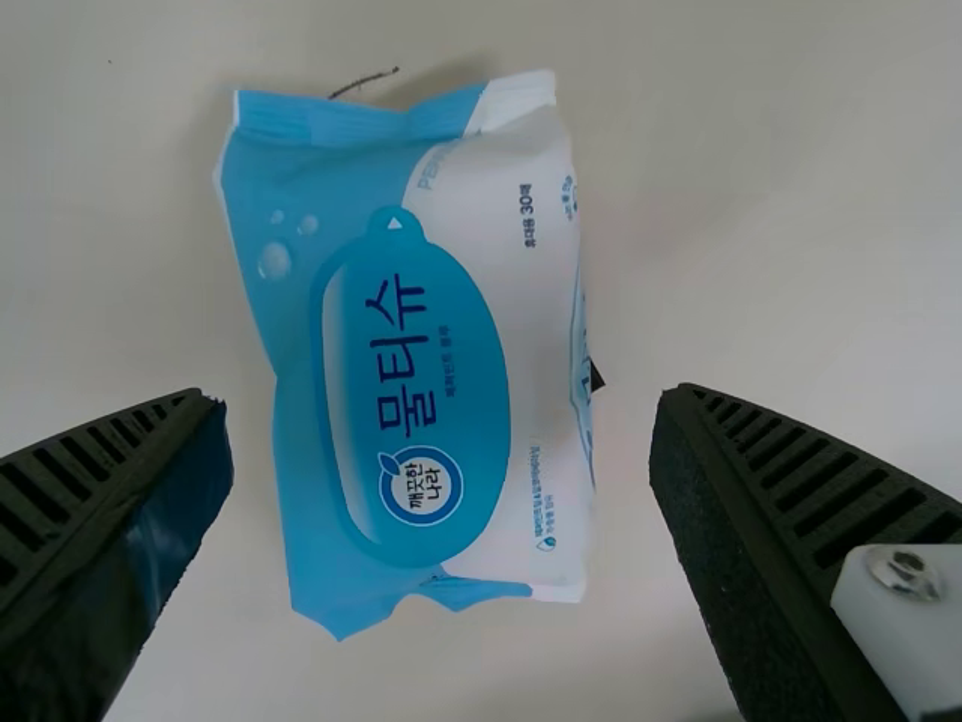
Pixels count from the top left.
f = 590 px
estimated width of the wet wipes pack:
7 centimeters
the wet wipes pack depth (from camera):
12 centimeters
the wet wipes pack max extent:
14 centimeters
